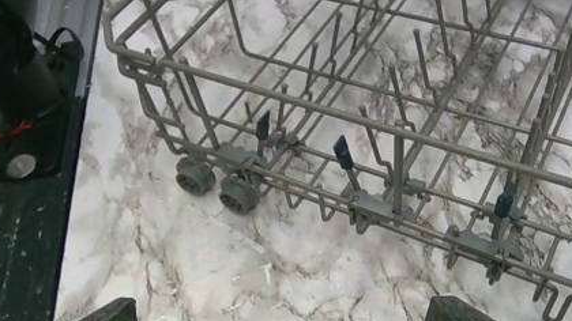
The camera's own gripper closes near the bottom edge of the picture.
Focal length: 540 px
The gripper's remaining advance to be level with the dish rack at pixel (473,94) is 34.7 cm.
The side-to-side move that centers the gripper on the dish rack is 16.9 cm right.
